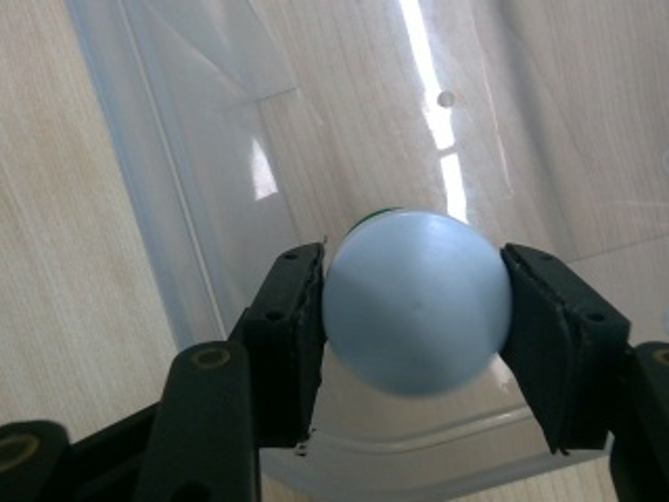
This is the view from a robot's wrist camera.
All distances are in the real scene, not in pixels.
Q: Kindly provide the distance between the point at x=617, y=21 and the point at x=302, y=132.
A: 12.3 cm or so.
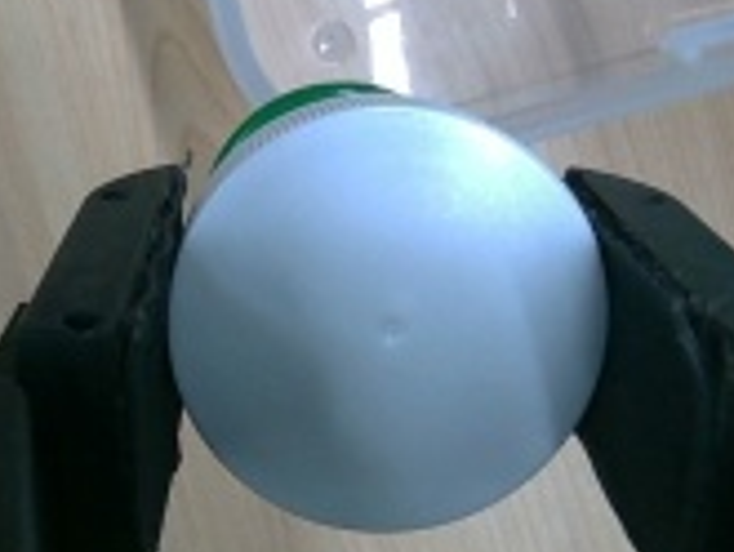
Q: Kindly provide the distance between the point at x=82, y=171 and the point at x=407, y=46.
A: 10.0 cm or so.
